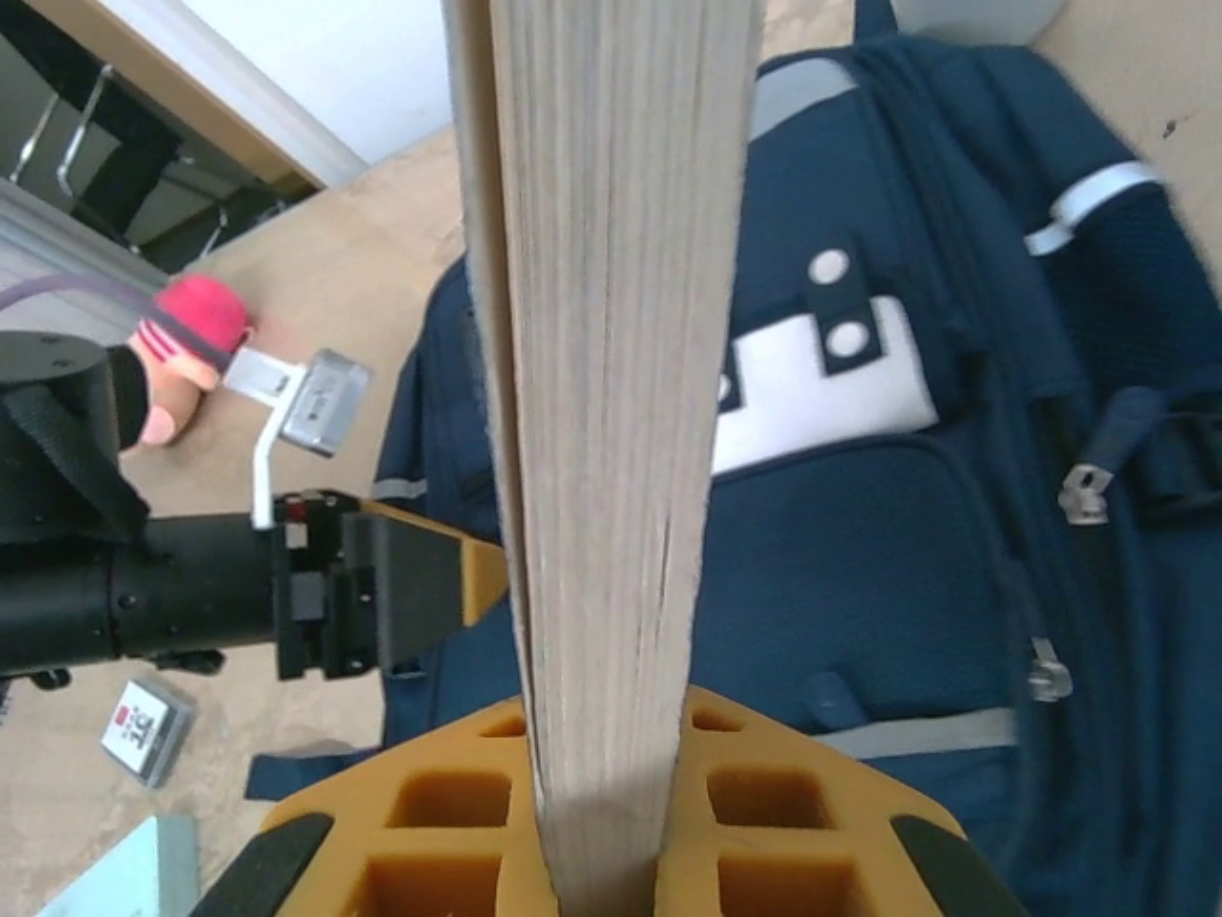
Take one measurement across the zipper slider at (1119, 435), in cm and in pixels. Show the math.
Actual span ≈ 4.8 cm
Edges: (1072, 524), (1145, 388)
Apparent span = √((1145 − 1072)² + (524 − 388)²) = 154 px
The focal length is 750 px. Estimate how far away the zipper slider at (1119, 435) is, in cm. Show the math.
Distance = focal length × actual span ÷ apparent span = 750 × 4.8 ÷ 154 = 23.4 cm
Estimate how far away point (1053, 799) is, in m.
0.194
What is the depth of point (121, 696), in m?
0.567
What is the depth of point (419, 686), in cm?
30.2
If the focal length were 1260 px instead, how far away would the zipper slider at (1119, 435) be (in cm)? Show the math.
Distance = focal length × actual span ÷ apparent span = 1260 × 4.8 ÷ 154 = 39.3 cm
